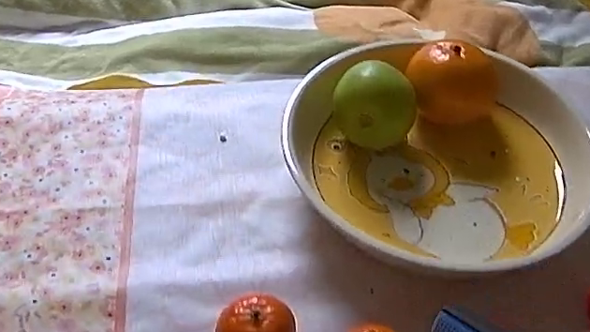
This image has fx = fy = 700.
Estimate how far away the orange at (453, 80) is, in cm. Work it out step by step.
Real size: about 5.4 cm
Endpoints: (440, 41), (467, 122)
Size in the image = sqrt((467 - 440)^2 + (122 - 41)^2) = 85 px
Distance from the camera = focal length * real size / size in the image = 700 * 5.4 / 85 = 44.5 cm
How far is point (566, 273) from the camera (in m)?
0.359
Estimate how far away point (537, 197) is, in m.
0.394
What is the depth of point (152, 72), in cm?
81.7
